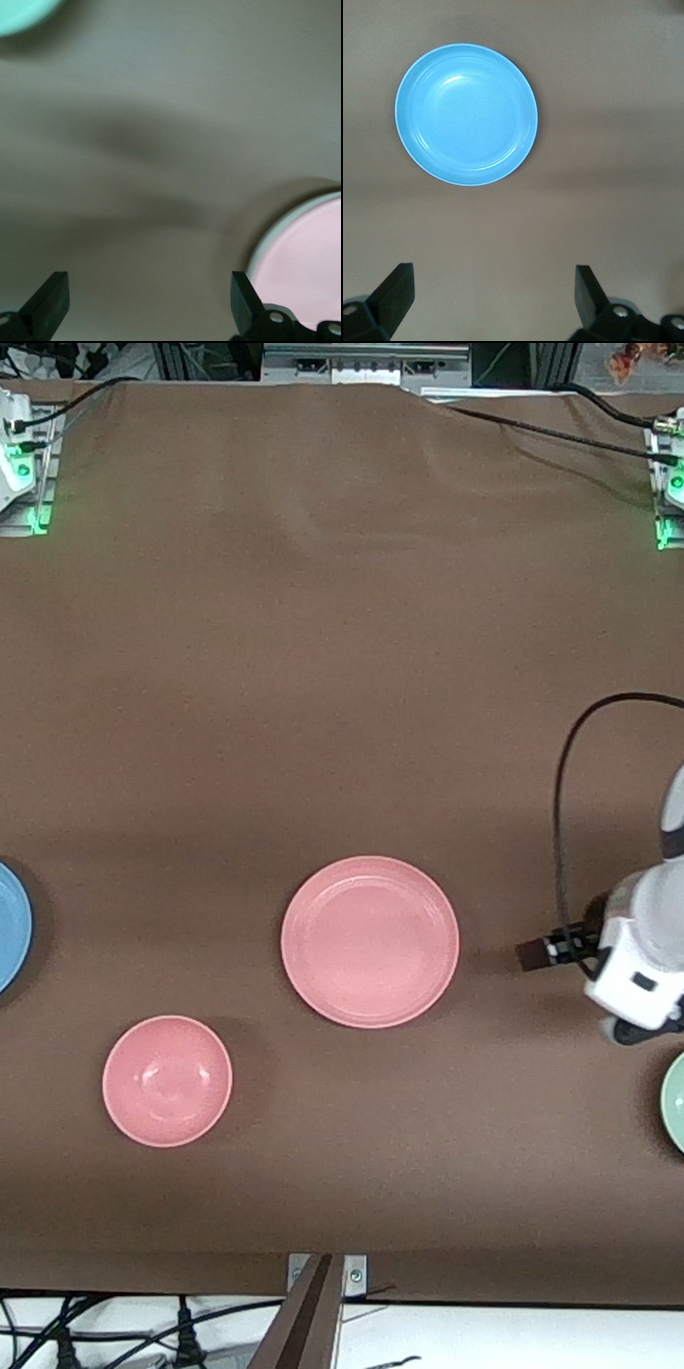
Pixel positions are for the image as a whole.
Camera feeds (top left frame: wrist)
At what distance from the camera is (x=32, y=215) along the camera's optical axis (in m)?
0.254

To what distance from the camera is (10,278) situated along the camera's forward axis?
0.879 ft

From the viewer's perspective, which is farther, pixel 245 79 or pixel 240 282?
pixel 245 79

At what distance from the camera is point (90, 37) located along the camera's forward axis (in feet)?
0.714

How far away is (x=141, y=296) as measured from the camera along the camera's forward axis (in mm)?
299

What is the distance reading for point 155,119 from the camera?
24.6 centimetres

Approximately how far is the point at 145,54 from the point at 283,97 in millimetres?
133

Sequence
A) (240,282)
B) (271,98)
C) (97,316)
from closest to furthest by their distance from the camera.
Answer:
(240,282)
(271,98)
(97,316)

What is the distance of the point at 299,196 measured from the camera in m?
0.293

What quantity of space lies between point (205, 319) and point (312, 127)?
0.246 m

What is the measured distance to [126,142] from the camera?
0.248 m

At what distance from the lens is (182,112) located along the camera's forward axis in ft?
0.814

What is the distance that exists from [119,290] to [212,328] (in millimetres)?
129

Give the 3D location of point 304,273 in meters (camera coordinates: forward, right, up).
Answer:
(0.318, 0.155, -0.119)

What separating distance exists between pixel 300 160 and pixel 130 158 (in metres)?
0.171

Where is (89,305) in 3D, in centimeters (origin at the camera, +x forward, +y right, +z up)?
(29.2, -8.8, -14.5)
